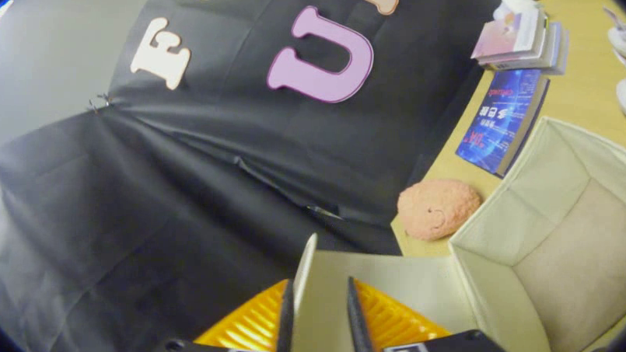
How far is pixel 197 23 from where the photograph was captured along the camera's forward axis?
68.5 cm

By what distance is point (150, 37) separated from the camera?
2.311 ft

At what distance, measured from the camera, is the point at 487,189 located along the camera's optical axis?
1.382 ft

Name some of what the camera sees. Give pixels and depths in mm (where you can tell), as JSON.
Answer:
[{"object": "blue book", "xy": [503, 118], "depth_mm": 401}, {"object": "wooden table", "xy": [585, 92]}, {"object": "cream fabric storage box", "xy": [519, 204], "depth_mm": 229}]

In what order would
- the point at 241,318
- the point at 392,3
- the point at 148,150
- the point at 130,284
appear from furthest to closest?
the point at 148,150
the point at 392,3
the point at 130,284
the point at 241,318

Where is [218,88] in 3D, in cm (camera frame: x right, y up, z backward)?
(-31.9, 34.2, -77.8)

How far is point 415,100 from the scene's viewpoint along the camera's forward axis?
0.731 meters

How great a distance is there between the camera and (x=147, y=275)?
0.454 meters

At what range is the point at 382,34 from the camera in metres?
0.660

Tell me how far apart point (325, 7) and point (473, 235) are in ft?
2.658

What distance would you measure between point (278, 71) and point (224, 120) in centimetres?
26.2

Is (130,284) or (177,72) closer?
(130,284)

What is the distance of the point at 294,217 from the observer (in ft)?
2.566

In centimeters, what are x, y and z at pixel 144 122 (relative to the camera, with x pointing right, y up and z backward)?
(-66.1, 24.5, -82.4)

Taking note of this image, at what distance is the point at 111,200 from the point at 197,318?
1.370 ft

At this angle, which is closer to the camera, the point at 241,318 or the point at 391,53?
the point at 241,318

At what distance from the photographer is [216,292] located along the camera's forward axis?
51.3cm

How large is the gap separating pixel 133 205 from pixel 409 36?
0.993 meters
